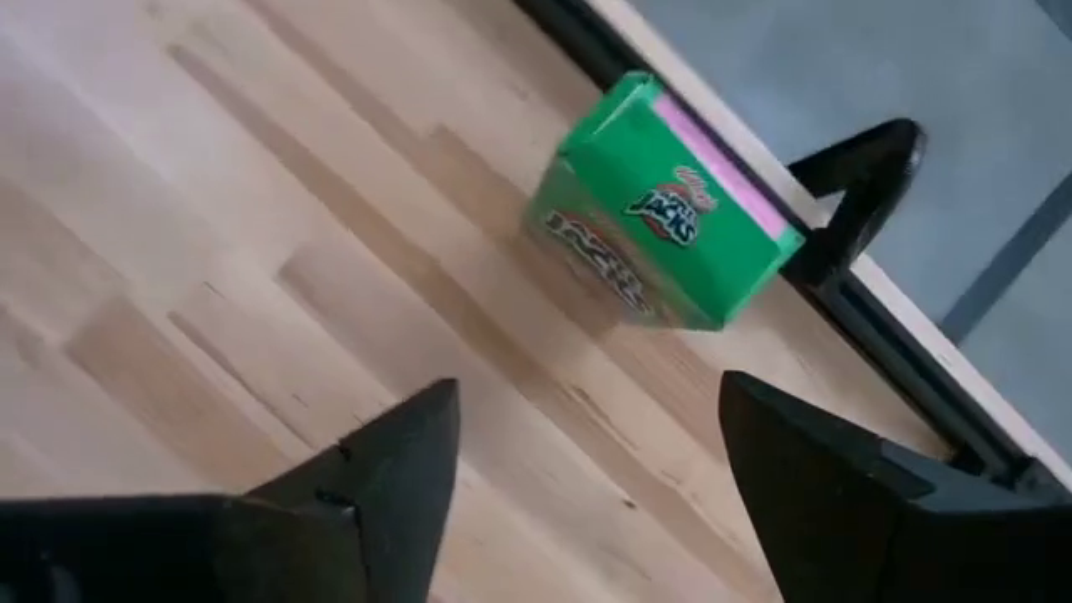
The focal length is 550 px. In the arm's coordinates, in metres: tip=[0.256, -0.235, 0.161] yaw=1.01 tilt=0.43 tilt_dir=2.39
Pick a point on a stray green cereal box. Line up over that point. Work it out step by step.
Stray green cereal box: pixel (660, 211)
Going straight down, the gripper lands at: (537, 359)
Gap right in the picture ~ 0.027 m
Gap up in the picture ~ 0.048 m
Picture right, in the arm's axes = (cos(yaw), sin(yaw)) = (cos(1.01), sin(1.01)) = (0.532, 0.847)
Picture up, in the arm's axes = (-sin(yaw), cos(yaw)) = (-0.847, 0.532)
Move = gap right * picture right + gap up * picture up = 0.027 * (0.532, 0.847) + 0.048 * (-0.847, 0.532) = (-0.026, 0.048) m
Goal = tip + move = (0.256, -0.235) + (-0.026, 0.048) = (0.230, -0.187) m
Distance to move = sqrt((-0.026)**2 + 0.048**2) = 0.055 m
Already lined up (within 0.02 m)? 0.055 >= 0.02, so no
